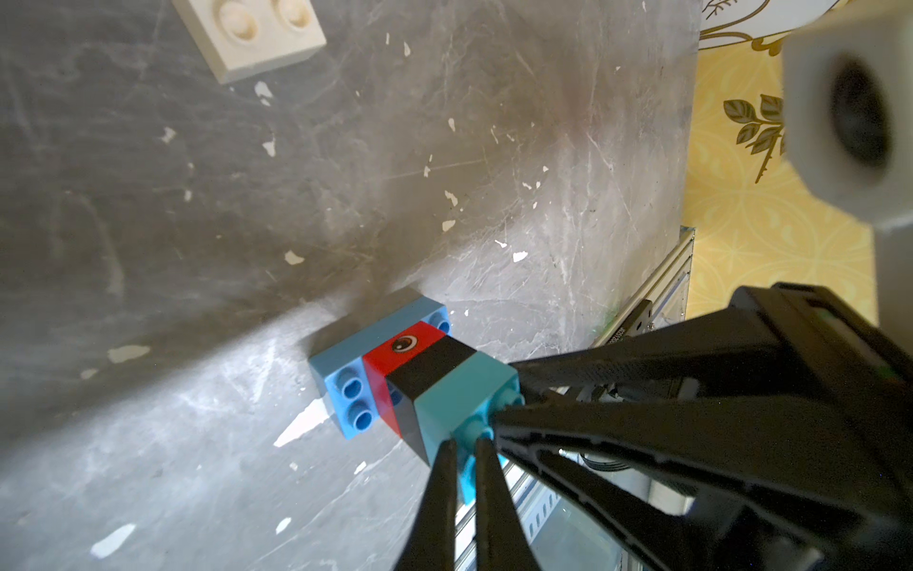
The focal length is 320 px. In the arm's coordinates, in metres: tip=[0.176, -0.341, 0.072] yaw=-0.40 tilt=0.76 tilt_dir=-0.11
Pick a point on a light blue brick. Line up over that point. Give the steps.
Light blue brick: at (337, 365)
Spot straight below the gripper: (416, 418)
Offset right in the picture ≈ -0.011 m
Offset up in the picture ≈ 0.006 m
Picture right, in the arm's axes = (cos(yaw), sin(yaw)) = (cos(-0.40), sin(-0.40)) = (0.921, -0.389)
Picture up, in the arm's axes = (-sin(yaw), cos(yaw)) = (0.389, 0.921)
Move = offset right × picture right + offset up × picture up = -0.011 × (0.921, -0.389) + 0.006 × (0.389, 0.921) = (-0.008, 0.010) m
New position = tip + move = (0.176, -0.341) + (-0.008, 0.010) = (0.168, -0.331) m
Distance to move = √((-0.008)² + 0.010²) = 0.013 m
Already lined up (within 0.02 m)? 0.013 < 0.02, so yes
